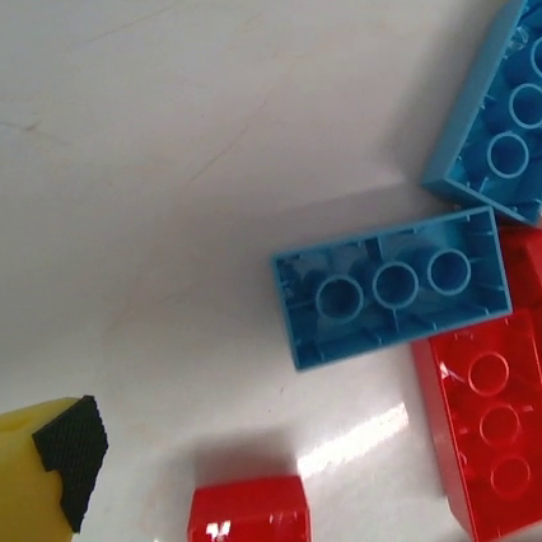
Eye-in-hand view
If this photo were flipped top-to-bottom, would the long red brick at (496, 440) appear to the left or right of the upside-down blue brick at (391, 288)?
right
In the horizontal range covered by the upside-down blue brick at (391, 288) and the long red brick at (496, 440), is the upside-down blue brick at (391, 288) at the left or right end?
left
